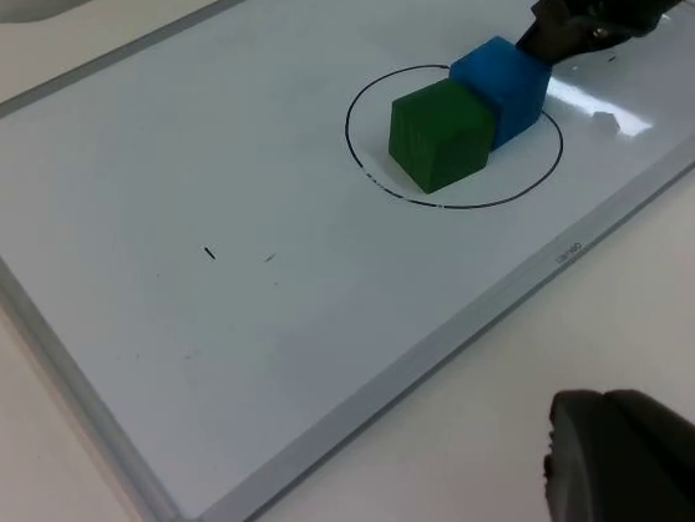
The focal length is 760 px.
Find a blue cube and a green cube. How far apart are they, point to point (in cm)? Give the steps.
Blue cube: at (508, 79), depth ≈ 52.1 cm
Green cube: at (441, 126), depth ≈ 49.7 cm
Offset across the image ≈ 6.1 cm
Depth offset = 52.1 − 49.7 = 2.4 cm
Distance = √(offset across the image² + depth offset²) = √(6.1² + 2.4²) = 6.6 cm
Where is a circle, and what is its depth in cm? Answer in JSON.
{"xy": [480, 204], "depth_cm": 51.9}
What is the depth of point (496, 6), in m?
0.670
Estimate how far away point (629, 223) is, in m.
0.505
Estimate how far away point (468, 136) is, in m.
0.502
